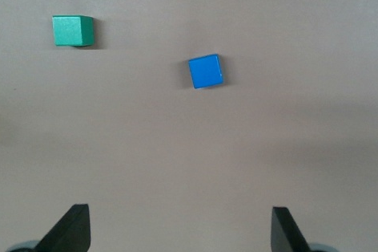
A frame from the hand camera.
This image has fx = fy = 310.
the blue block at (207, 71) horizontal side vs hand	Right.
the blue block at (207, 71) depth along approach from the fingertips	36 cm.
